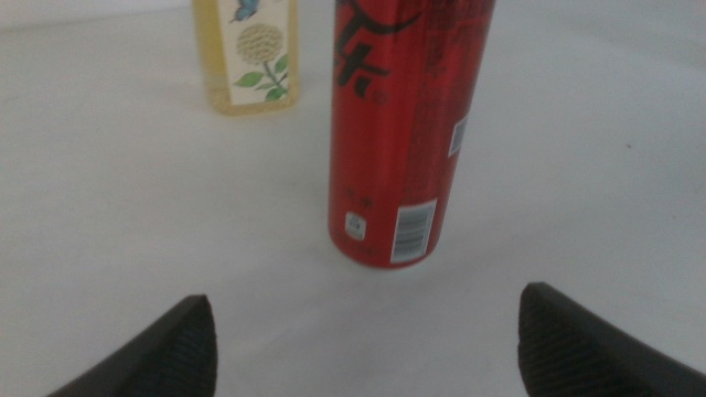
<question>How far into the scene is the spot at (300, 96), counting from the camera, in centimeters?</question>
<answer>37.2</answer>
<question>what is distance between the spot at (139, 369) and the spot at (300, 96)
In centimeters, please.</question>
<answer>30.7</answer>
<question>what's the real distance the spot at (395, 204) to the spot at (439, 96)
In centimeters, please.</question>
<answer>5.4</answer>
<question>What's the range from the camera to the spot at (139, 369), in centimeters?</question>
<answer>8.3</answer>
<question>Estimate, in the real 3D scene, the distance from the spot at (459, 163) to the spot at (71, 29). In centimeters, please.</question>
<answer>35.3</answer>
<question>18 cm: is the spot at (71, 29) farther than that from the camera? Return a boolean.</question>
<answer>True</answer>
